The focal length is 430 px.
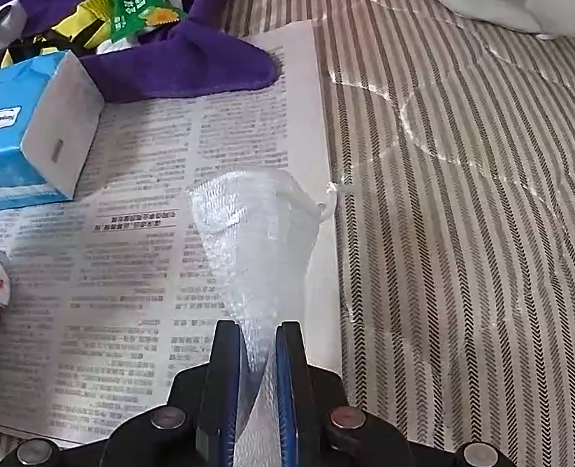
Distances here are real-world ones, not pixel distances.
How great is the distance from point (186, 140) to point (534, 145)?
20.3 cm

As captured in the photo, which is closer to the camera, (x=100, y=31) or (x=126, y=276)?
(x=126, y=276)

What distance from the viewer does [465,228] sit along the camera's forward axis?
0.632 ft

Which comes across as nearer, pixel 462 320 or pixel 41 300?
pixel 462 320

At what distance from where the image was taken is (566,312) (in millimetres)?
164

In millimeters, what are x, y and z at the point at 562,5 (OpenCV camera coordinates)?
(176, -140, 201)

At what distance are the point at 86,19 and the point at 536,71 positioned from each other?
12.75 inches

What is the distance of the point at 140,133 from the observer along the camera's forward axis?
25.2 centimetres

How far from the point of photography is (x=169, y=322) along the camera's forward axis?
18.4 cm

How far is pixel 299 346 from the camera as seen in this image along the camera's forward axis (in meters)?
0.106

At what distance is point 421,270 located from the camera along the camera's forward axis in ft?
0.605

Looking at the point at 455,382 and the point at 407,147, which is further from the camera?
the point at 407,147

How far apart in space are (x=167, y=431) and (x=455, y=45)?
291 mm

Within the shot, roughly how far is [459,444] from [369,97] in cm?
19.2

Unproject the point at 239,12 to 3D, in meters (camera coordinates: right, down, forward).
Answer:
(-0.036, -0.178, 0.311)

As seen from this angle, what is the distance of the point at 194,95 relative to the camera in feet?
0.851

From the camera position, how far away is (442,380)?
6.28 inches

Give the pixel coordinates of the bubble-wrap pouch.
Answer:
(259, 232)
